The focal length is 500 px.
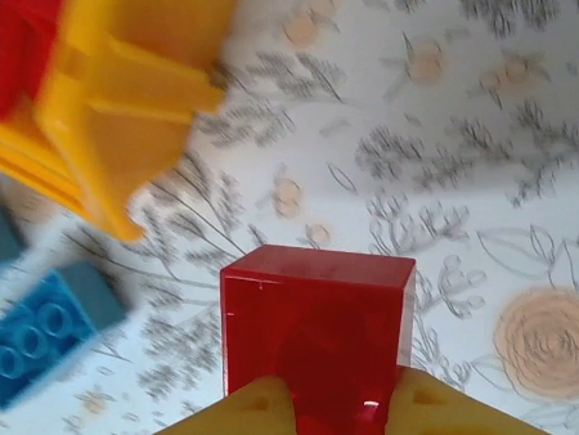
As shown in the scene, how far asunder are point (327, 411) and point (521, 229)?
0.109 m

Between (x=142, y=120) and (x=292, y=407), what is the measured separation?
11.3cm

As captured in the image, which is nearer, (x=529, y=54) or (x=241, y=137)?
(x=529, y=54)

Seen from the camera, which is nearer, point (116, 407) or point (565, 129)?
point (565, 129)

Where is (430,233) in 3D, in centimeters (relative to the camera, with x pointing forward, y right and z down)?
(17.4, 5.0, 0.6)

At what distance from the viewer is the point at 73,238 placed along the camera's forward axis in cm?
22.7

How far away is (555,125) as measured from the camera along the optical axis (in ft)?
0.514

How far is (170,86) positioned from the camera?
15.6 cm

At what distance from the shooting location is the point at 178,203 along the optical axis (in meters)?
0.207

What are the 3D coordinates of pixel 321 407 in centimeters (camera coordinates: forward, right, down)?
(8.7, 0.6, 3.3)

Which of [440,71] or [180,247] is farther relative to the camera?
[180,247]

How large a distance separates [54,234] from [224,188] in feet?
0.282

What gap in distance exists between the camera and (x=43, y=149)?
0.570ft

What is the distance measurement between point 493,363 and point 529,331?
17 mm

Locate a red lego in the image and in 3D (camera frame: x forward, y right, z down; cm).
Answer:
(318, 327), at (8.5, 0.5, 1.8)

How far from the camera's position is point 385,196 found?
0.585 feet

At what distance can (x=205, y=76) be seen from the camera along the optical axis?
0.554 ft

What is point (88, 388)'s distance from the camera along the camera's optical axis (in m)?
0.232
